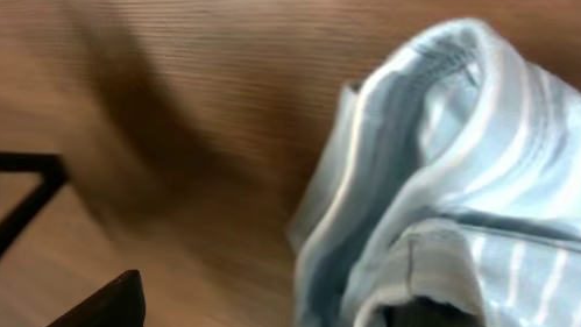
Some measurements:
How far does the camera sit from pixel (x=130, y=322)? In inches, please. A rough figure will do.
3
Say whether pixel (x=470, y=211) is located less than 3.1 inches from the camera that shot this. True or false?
false
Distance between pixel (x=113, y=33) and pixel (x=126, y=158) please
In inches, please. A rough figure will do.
3
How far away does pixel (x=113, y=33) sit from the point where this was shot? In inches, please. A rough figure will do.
8
